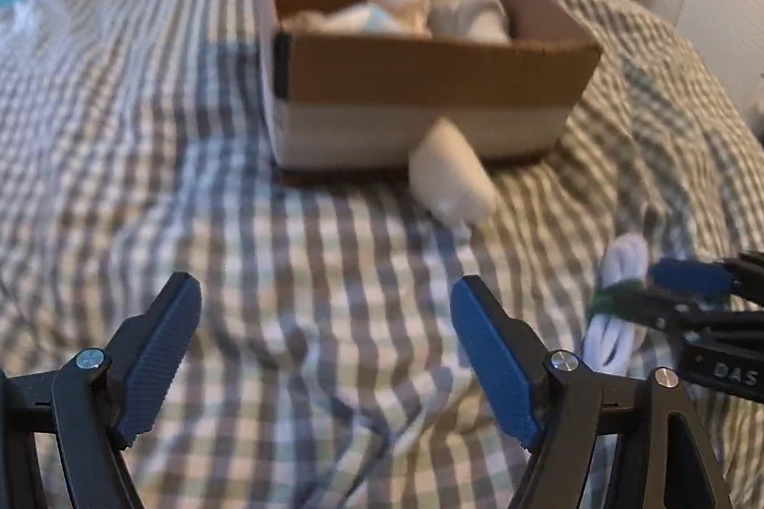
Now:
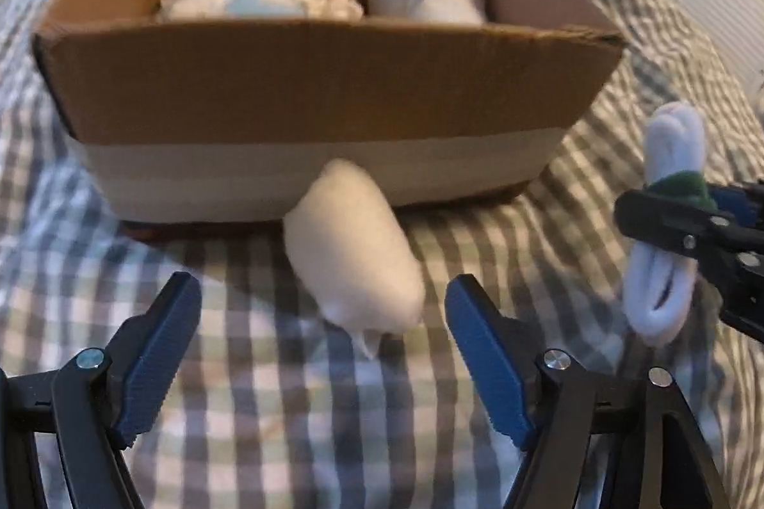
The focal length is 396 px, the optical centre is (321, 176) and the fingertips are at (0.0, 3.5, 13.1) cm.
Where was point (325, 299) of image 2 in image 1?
[439, 198]
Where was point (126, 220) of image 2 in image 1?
[290, 167]
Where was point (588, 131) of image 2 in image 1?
[587, 118]
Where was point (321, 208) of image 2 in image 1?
[434, 146]
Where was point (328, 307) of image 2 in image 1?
[442, 202]
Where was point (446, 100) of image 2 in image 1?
[498, 85]
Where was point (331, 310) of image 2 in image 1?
[444, 205]
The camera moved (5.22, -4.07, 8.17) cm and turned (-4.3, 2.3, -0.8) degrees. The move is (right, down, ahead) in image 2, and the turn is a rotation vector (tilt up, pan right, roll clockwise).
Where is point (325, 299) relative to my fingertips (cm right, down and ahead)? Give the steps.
Same point in image 1: (439, 198)
Lens distortion: small
Without the rotation = (439, 198) rotated by (4.3, -2.3, 0.8) degrees = (422, 170)
Parallax in y = 170 - 299 = -129 px
Pixels from centre = 170 - 176 = -6 px
Depth = (focal length × move down - pixels from centre × move ahead) / parallax = (396 × (-4.07) - (-6) × 8.17) / (-129) = (-1611.72 - (-49.02)) / (-129) = -1562.7 / (-129) = 12.1 cm
Right of the camera = (x - centre x) × depth / focal length = (325 - 321) × 12.1 / 396 = 0.1 cm
Down from the camera = (y - centre y) × depth / focal length = (299 - 176) × 12.1 / 396 = 3.8 cm
Offset = (right, down, depth) - fingertips = (0.1, 3.8, 12.1) - (0.0, 3.5, 13.1) = (0.1, 0.3, -1.0) cm
If I closed now, would that point be between the fingertips? yes
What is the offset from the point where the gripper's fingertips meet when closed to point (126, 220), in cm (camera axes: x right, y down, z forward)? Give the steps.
Same point in image 1: (290, 167)
Lens distortion: too large to triangulate
Estimated depth ≈ 14.5 cm
Right of the camera ≈ -7.8 cm
Down from the camera ≈ 1.8 cm
Offset = (right, down, depth) - fingertips = (-7.8, 1.8, 14.5) - (0.0, 3.5, 13.1) = (-7.8, -1.7, 1.4) cm
If I closed now, would that point be between the fingertips? no
